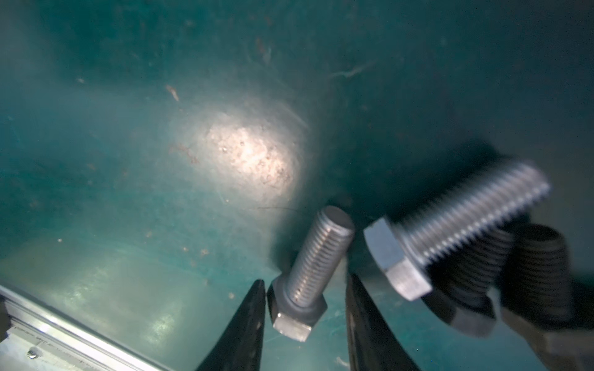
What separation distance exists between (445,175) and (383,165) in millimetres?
20

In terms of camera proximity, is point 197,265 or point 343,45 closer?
point 343,45

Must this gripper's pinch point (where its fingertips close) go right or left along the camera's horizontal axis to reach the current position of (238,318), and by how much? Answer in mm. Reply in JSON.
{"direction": "left", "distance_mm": 21}

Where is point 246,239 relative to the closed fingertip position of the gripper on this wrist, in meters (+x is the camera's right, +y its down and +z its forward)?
(-0.024, -0.024, 0.004)

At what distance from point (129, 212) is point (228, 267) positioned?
58 mm

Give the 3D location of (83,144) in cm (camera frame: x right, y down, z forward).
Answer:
(-9.9, -1.5, 9.6)

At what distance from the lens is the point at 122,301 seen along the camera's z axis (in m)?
0.14

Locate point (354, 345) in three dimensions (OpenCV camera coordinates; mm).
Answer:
(22, 57, 77)

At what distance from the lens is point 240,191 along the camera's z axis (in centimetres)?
8.9

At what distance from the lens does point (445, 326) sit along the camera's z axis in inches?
3.74

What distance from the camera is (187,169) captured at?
0.295 feet

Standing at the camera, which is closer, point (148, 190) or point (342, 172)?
point (342, 172)

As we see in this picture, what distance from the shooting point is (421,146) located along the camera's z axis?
0.07 m

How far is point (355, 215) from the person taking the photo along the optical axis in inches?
3.25

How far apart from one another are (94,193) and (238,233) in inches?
3.15

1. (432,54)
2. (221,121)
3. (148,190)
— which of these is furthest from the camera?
(148,190)

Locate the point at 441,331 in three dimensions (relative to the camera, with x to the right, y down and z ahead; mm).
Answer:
(68, 66, 97)

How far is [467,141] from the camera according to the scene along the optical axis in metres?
0.07

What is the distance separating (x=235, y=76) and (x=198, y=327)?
0.15 meters

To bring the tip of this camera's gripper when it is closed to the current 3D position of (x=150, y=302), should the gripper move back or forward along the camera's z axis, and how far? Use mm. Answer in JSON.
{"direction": "forward", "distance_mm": 43}

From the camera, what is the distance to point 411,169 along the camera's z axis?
72 mm

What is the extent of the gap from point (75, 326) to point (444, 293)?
0.27 metres

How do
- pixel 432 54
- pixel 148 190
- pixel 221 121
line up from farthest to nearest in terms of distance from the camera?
pixel 148 190, pixel 221 121, pixel 432 54

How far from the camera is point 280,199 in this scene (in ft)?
0.28

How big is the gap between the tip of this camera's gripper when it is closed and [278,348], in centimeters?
5.9

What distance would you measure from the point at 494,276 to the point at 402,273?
1.24 inches

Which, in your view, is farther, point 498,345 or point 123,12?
point 498,345
